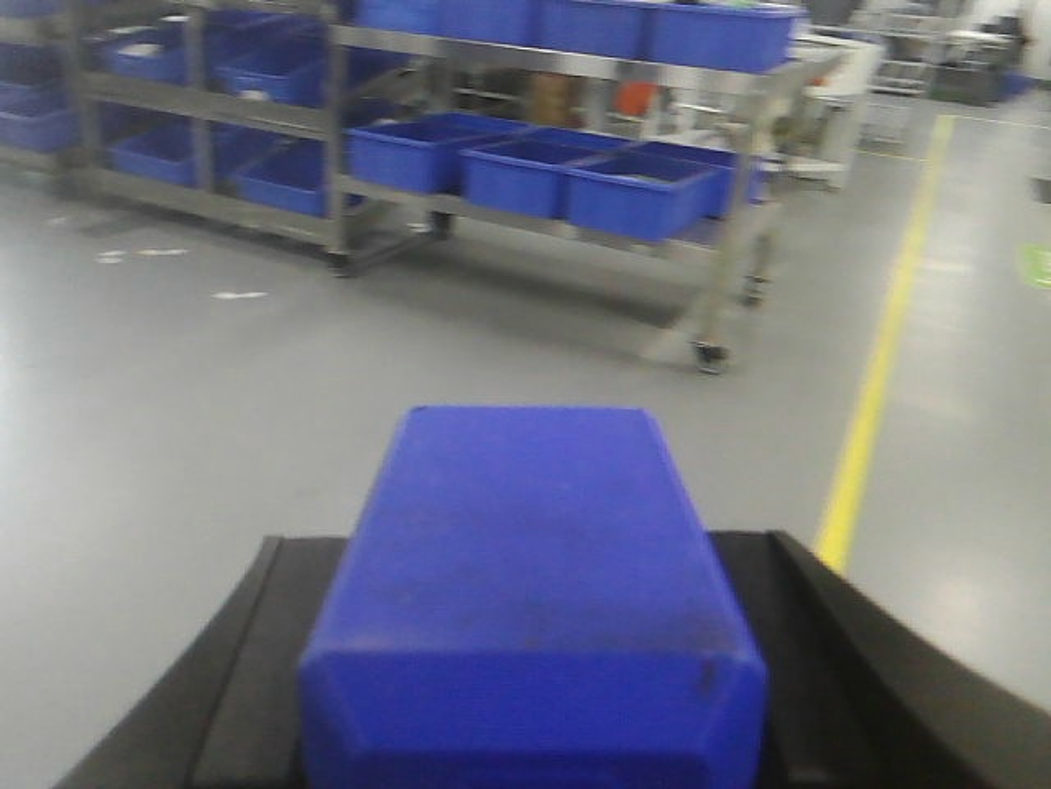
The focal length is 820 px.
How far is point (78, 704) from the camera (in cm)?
129.7
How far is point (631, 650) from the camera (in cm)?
7.2
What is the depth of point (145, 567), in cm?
159.1
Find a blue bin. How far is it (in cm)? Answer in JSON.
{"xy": [710, 36], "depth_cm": 202.6}
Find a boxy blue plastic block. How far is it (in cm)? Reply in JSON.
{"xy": [531, 625], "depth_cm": 7.6}
